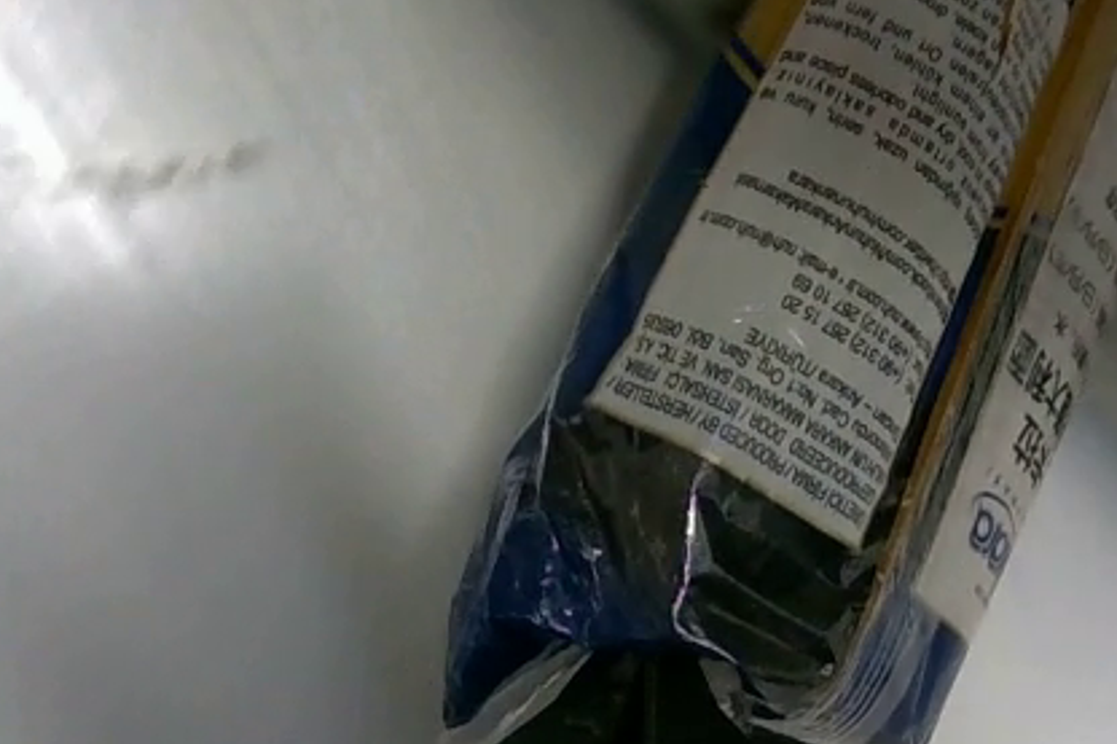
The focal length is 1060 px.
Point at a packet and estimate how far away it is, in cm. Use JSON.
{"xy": [777, 471], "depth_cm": 12.9}
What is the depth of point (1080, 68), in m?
0.150
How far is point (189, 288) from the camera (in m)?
0.136
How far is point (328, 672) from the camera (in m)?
0.150
